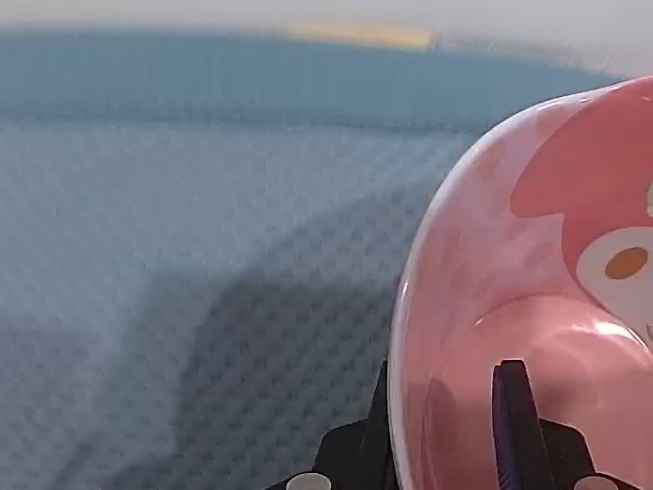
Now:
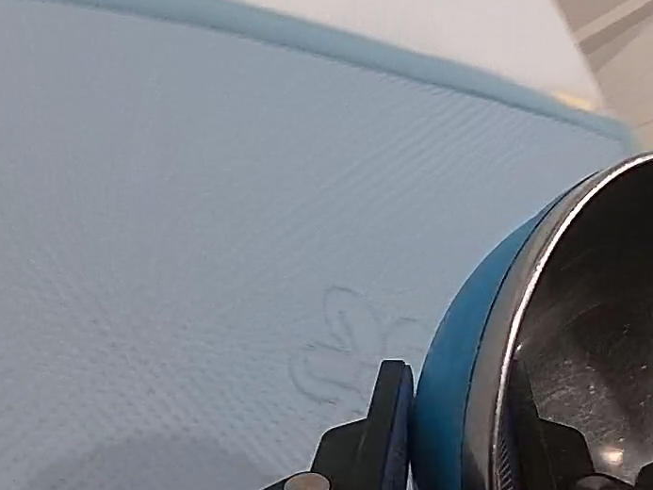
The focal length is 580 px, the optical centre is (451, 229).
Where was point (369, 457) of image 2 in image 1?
on the gripper
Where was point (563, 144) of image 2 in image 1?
out of view
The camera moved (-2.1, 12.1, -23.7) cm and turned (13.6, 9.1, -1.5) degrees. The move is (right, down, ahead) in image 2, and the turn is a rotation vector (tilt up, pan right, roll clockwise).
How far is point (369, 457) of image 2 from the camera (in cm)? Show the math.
In image 1: it moves with the camera, so can't triangulate
Estimated depth ≈ 8.4 cm
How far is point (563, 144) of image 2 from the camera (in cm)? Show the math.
In image 1: out of view, so can't triangulate
Estimated depth ≈ 48.6 cm
